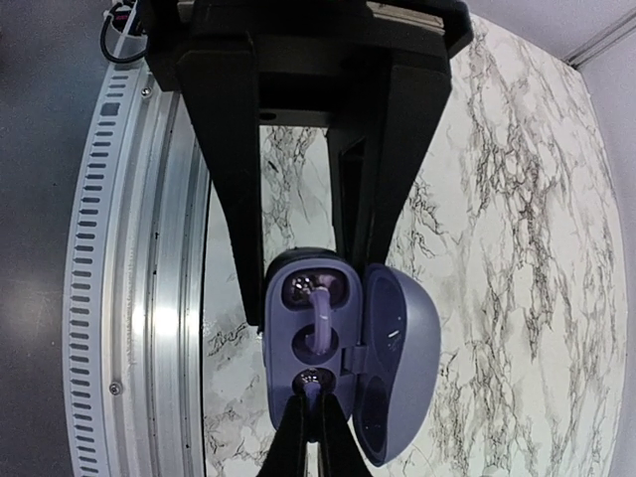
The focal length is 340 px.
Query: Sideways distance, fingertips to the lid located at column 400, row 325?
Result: Best guess: 0.02 meters to the right.
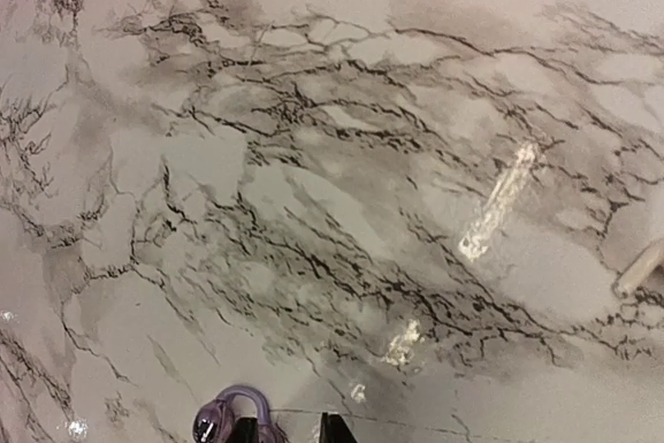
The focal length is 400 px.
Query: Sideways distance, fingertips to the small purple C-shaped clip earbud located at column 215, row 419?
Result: Best guess: 0.03 meters to the left.
